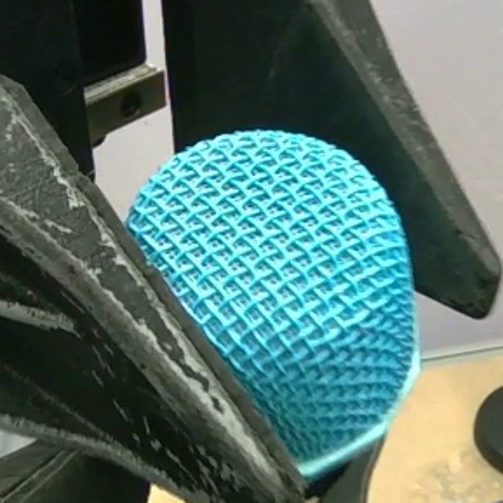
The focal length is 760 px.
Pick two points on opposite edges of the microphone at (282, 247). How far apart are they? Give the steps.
Physical size ≈ 4.8 cm
Opposite edges: (206, 141), (397, 408)
Size in the image = √((397 - 206)² + (408 - 141)²) = 328 px
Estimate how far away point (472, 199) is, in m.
0.67
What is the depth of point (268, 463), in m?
0.09
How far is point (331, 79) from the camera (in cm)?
12.1
